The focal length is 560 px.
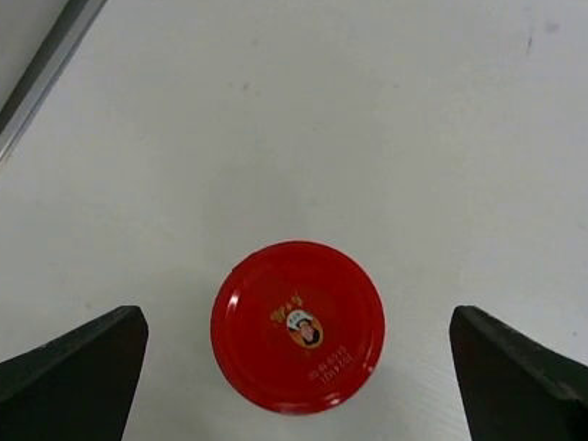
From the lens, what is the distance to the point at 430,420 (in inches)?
12.60

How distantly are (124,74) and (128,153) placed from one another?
61 millimetres

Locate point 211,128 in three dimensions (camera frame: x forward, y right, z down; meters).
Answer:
(0.387, -0.056, -0.061)

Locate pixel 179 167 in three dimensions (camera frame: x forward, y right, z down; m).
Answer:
(0.379, -0.076, -0.034)

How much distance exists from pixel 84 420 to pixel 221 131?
291 mm

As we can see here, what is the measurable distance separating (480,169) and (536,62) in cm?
9.0

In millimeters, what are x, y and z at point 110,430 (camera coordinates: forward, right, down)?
(125, -42, 47)

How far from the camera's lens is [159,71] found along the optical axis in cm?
40.3

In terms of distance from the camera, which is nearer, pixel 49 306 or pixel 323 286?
pixel 323 286

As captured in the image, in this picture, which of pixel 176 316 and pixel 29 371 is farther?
pixel 176 316

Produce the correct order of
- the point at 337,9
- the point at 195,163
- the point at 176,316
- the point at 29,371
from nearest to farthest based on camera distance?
the point at 29,371 < the point at 176,316 < the point at 195,163 < the point at 337,9

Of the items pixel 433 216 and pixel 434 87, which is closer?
pixel 433 216

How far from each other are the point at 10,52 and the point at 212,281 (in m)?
0.243

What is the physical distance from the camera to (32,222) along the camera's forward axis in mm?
375

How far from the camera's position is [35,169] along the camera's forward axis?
1.269 ft

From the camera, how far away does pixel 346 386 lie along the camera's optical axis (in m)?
0.201

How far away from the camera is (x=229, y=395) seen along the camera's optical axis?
0.332 meters

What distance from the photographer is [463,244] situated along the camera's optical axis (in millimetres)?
351

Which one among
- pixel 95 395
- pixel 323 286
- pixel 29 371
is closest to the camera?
pixel 29 371

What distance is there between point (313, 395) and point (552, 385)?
0.125m

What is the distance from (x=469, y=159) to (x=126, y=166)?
0.228 meters

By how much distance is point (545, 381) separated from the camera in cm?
8.8

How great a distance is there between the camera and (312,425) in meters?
0.323
